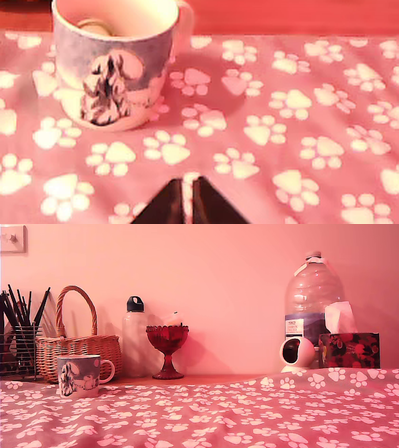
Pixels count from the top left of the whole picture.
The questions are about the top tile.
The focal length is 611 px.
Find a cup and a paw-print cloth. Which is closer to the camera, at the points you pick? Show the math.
Cup: pixel (112, 48), depth ≈ 37.4 cm
Paw-print cloth: pixel (375, 139), depth ≈ 43.9 cm
Depths: 37.4 < 43.9
Answer: cup
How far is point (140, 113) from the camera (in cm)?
41.8
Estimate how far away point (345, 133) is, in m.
0.441
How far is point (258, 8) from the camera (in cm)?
58.5
